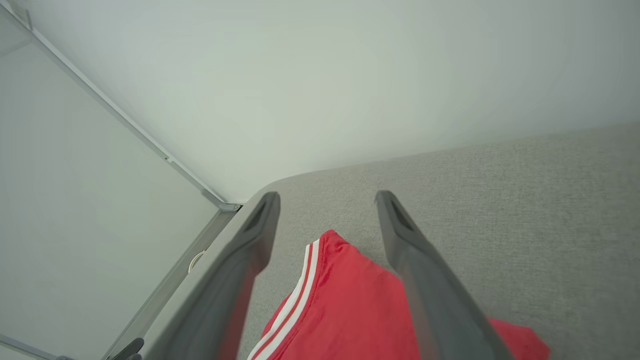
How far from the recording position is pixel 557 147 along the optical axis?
18.2cm

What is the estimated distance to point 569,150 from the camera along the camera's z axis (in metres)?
0.172

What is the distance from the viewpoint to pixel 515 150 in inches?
8.18
